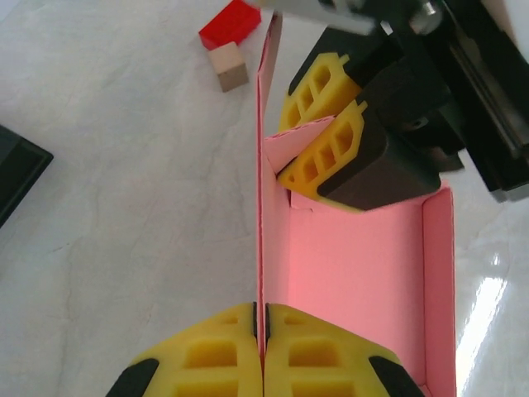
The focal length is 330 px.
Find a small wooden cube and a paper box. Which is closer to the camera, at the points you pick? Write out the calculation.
Small wooden cube: at (226, 58), depth ≈ 31.5 cm
Paper box: at (372, 272), depth ≈ 24.0 cm
Compare the depths: 24.0 < 31.5
Closer: paper box
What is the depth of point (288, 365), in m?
0.06
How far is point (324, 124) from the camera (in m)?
0.13
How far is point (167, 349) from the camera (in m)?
0.07
